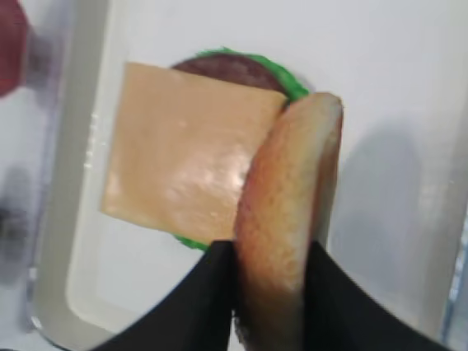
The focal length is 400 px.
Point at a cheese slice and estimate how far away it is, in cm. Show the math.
Location: (189, 131)
Endpoints: (174, 233), (207, 77)
Size in the image = √((207 - 174)² + (233 - 77)²) = 159 px
Physical size ≈ 8.2 cm
Distance from the camera = focal length · physical size / size in the image = 400 · 8.2 / 159 = 20.6 cm
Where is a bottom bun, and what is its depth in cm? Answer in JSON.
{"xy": [284, 206], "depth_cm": 10.0}
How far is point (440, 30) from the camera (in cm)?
22.4
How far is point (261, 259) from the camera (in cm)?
10.1
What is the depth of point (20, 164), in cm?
30.6
